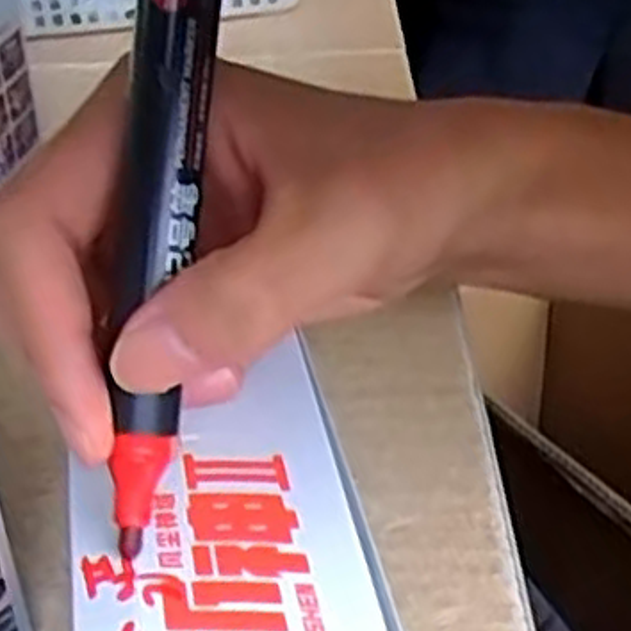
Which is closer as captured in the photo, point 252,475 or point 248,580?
point 248,580

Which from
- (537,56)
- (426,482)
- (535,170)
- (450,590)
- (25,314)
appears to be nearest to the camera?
(25,314)

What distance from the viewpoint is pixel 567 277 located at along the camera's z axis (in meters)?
0.307

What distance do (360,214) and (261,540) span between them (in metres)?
0.067

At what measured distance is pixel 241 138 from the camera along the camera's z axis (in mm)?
218

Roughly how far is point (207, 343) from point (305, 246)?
25mm

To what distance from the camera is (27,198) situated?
0.201m

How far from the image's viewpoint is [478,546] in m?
0.331

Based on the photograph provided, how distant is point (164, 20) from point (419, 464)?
0.200m

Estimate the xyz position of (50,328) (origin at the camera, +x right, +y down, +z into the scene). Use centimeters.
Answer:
(-4.9, 0.2, 19.8)

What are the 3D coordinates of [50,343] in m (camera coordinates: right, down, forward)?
(-0.049, 0.005, 0.198)

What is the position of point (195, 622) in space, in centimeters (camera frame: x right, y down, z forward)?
(-2.2, 5.6, 19.8)

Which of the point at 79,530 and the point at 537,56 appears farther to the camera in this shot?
the point at 537,56

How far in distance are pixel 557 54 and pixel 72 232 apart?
34.37 inches

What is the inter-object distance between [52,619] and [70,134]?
15.7 cm

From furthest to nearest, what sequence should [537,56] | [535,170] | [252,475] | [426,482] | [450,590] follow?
[537,56] > [426,482] > [450,590] > [535,170] > [252,475]

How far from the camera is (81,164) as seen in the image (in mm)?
206

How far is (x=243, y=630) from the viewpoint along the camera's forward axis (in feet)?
0.648

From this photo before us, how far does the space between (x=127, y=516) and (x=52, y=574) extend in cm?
13.1

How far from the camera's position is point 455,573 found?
0.323m

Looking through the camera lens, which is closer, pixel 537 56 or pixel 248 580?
pixel 248 580

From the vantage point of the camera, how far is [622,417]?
801 mm

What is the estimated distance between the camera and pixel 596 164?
0.946 feet
